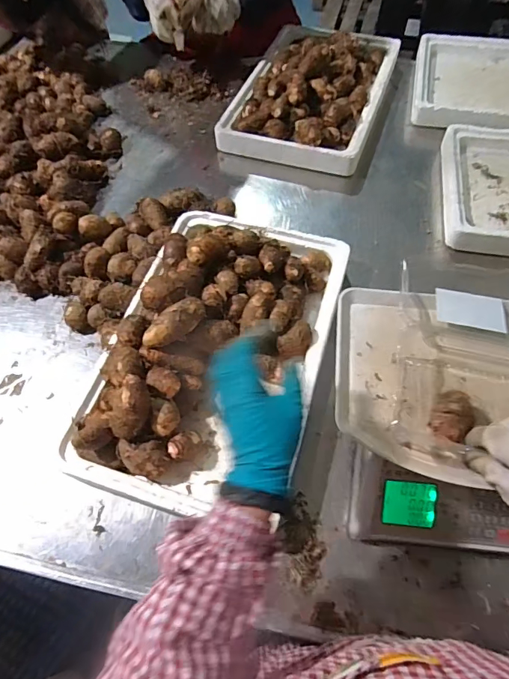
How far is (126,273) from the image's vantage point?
70.6 centimetres

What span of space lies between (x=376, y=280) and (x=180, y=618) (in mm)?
571

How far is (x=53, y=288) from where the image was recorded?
70.3 cm

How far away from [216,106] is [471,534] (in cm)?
98.2

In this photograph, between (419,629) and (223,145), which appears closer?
(419,629)

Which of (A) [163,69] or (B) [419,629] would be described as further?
(A) [163,69]

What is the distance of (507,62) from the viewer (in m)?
1.020

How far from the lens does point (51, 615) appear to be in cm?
117.2

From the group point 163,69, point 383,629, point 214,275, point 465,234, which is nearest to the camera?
point 383,629

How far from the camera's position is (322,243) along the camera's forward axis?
701 mm

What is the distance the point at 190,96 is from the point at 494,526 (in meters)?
1.046

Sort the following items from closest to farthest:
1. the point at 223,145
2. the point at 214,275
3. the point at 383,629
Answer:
the point at 383,629, the point at 214,275, the point at 223,145

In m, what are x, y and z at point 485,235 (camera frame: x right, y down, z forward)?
(0.389, -0.175, 0.711)

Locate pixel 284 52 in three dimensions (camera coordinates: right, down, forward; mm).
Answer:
(73, -686, 1012)

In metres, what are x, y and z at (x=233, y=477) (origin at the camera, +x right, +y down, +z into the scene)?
(-0.017, 0.112, 0.342)

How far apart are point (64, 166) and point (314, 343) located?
58.2 cm

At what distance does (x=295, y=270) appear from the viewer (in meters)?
0.634

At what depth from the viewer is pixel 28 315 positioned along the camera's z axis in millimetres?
703

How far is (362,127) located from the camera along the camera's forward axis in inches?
33.75

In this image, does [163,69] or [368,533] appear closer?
[368,533]

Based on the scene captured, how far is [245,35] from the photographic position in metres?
1.101

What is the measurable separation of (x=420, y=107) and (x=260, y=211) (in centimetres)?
44.8

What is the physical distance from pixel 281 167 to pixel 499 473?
696mm
